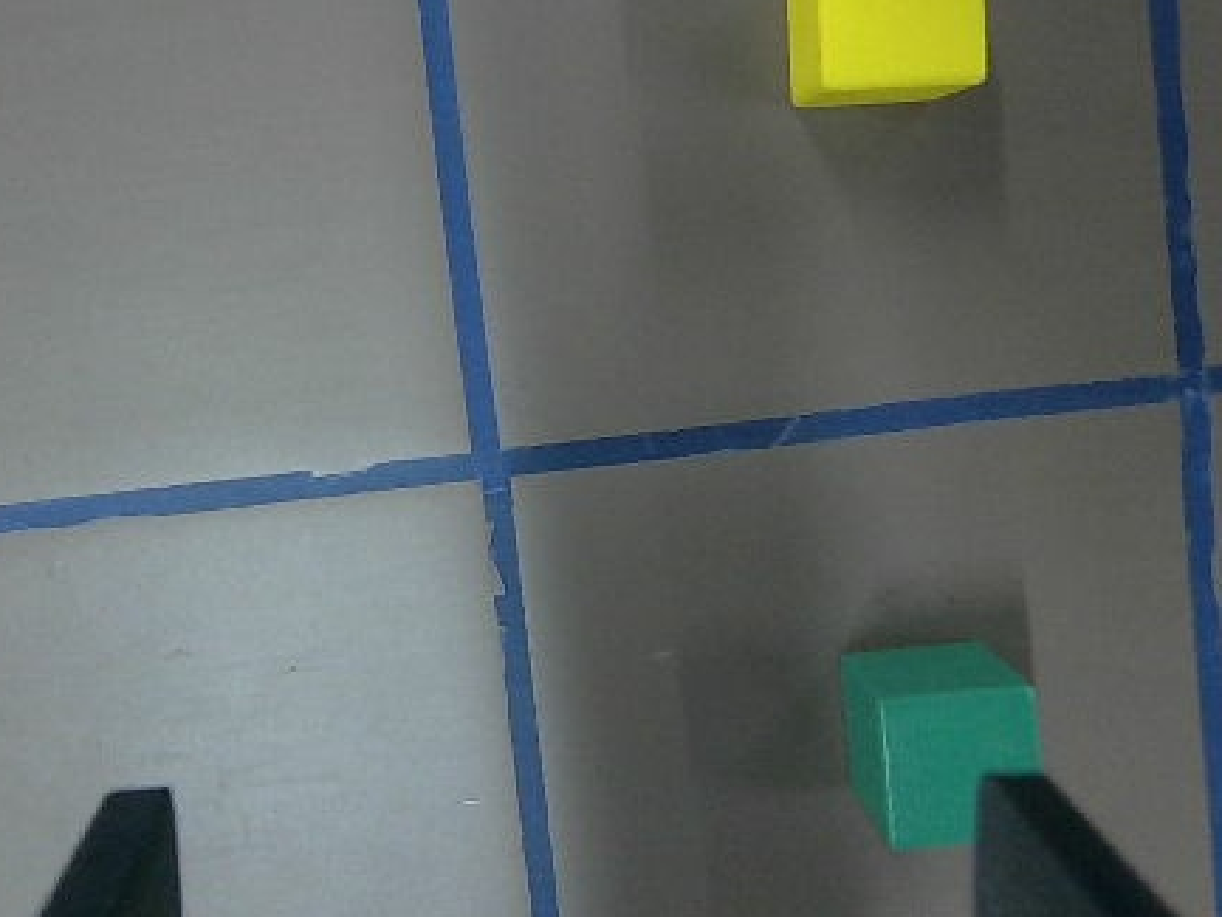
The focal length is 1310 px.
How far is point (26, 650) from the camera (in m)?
0.466
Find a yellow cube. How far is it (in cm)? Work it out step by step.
Position in the image: (887, 12)
Edge pixels: (785, 17), (985, 8)
Size in pixels = sqrt((985 - 785)**2 + (17 - 8)**2) = 200 px
True size ~ 6.3 cm
Distance = focal length * true size / size in pixels = 1310 * 6.3 / 200 = 41.3 cm
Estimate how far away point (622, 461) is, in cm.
45.4
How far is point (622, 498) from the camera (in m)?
0.455
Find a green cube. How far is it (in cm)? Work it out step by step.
Position in the image: (941, 746)
Edge pixels: (933, 643), (954, 845)
Size in pixels = sqrt((954 - 933)**2 + (845 - 643)**2) = 203 px
True size ~ 6.6 cm
Distance = focal length * true size / size in pixels = 1310 * 6.6 / 203 = 42.6 cm
